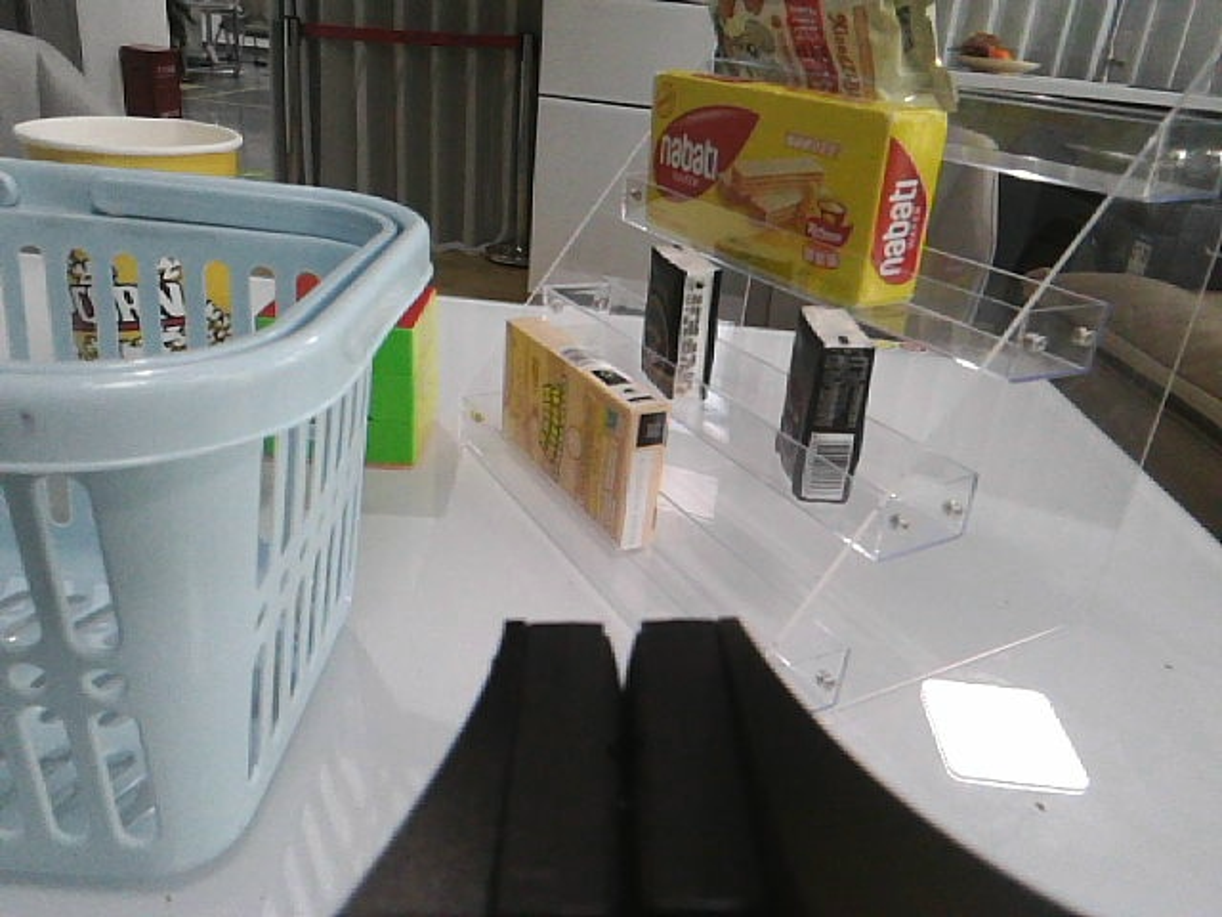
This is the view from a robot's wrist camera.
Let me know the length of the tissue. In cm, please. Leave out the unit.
8.4
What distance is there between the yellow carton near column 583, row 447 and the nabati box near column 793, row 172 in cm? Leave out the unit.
17.9
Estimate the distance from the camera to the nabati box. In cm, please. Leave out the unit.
47.2
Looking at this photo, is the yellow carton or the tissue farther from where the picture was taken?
yellow carton
